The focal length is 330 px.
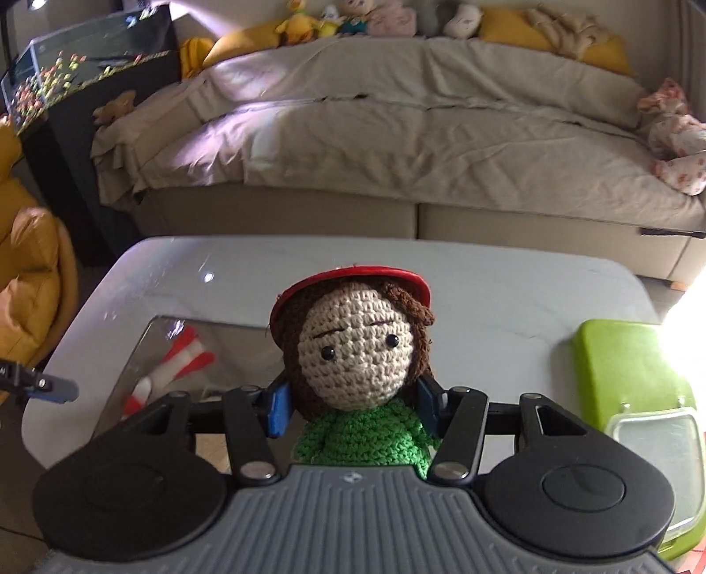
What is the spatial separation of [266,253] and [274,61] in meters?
1.190

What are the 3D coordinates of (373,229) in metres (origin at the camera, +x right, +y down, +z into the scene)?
(0.064, -0.227, 1.055)

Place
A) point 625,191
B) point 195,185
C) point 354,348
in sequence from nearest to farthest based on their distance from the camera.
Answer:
point 354,348 → point 625,191 → point 195,185

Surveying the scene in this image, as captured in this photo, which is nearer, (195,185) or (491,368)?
(491,368)

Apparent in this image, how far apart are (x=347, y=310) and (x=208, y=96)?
5.699 ft

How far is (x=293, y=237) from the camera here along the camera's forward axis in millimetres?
645

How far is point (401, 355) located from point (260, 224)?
43.42 inches

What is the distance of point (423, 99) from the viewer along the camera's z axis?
117.6 centimetres

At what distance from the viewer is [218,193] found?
105.9cm

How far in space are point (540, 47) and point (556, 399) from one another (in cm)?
144.7

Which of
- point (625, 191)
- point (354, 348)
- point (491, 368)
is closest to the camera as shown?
point (354, 348)

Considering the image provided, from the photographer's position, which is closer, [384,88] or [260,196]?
[260,196]

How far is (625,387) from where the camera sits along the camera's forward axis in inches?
12.57

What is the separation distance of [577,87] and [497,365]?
1.389 meters

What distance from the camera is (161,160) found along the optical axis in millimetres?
1065

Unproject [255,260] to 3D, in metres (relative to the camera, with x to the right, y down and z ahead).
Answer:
(-0.188, -0.075, 0.608)

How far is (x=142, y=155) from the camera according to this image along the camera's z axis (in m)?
1.047

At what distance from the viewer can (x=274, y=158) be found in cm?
94.4

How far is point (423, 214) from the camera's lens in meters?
0.995

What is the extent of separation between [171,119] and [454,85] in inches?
49.22

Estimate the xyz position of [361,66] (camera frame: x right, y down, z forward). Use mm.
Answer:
(32, -1016, 1177)

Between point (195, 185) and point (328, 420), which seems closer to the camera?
point (328, 420)

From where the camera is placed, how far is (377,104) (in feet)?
3.610
